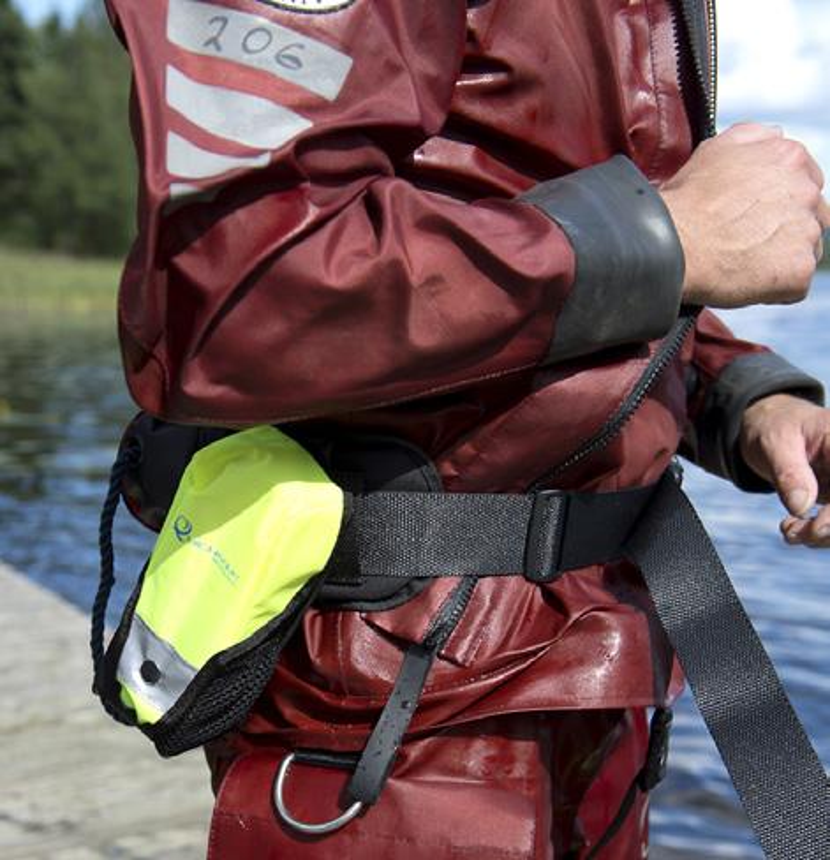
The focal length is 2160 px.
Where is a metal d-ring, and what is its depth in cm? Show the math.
Pixel: (302, 823)
Edges: (274, 783), (339, 829)
Size in the image = sqrt((339 - 274)**2 + (829 - 783)**2) = 80 px
Actual size ~ 5.1 cm
Distance from the camera = focal length * actual size / size in the image = 2160 * 5.1 / 80 = 137.7 cm
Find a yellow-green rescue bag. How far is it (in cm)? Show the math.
Pixel: (221, 589)
Edges: (150, 737), (291, 441)
Size in the image = sqrt((291 - 150)**2 + (737 - 441)**2) = 328 px
Actual size ~ 21.1 cm
Distance from the camera = focal length * actual size / size in the image = 2160 * 21.1 / 328 = 139.0 cm
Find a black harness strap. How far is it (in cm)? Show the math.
Pixel: (481, 533)
Edges: (337, 543), (637, 518)
Size in the image = sqrt((637 - 337)**2 + (543 - 518)**2) = 301 px
Actual size ~ 19.8 cm
Distance from the camera = focal length * actual size / size in the image = 2160 * 19.8 / 301 = 142.1 cm
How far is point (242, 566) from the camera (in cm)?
136.8
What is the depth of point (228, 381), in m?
1.286
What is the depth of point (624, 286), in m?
1.338
